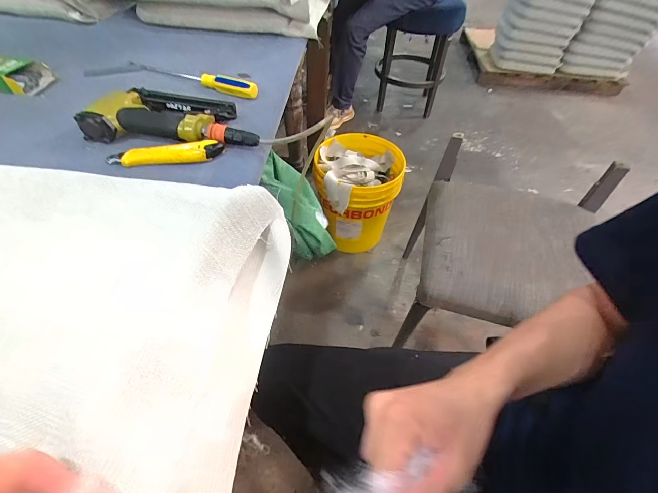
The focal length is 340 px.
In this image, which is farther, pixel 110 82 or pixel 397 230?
pixel 397 230

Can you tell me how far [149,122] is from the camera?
52.3cm

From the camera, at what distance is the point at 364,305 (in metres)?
1.256

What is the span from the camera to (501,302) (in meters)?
0.729

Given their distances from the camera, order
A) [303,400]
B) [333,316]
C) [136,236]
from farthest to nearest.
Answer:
[333,316]
[303,400]
[136,236]

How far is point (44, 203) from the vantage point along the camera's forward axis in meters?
0.327

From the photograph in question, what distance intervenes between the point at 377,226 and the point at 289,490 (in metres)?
0.877

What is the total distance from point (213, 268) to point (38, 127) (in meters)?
0.477

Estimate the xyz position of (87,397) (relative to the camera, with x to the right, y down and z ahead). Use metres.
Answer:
(-0.156, 0.097, 0.217)

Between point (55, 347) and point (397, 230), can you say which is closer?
point (55, 347)

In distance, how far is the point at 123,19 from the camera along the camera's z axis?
876mm

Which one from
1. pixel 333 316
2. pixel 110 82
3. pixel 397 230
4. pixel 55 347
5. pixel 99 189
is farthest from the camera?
pixel 397 230

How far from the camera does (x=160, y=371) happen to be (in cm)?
23.2

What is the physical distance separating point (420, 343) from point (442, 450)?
993mm

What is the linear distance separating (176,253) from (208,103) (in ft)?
1.202

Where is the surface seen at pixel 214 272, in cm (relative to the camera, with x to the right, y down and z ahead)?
(-10.3, 2.3, 30.5)

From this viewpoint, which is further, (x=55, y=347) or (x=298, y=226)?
(x=298, y=226)

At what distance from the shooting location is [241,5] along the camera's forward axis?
81.7cm

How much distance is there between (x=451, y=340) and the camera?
1207 mm

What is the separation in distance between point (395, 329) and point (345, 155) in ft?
2.204

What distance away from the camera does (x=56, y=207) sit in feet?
1.060

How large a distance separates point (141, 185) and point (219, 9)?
0.706m

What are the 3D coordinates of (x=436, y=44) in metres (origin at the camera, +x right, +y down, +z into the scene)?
(0.684, -1.288, 2.155)
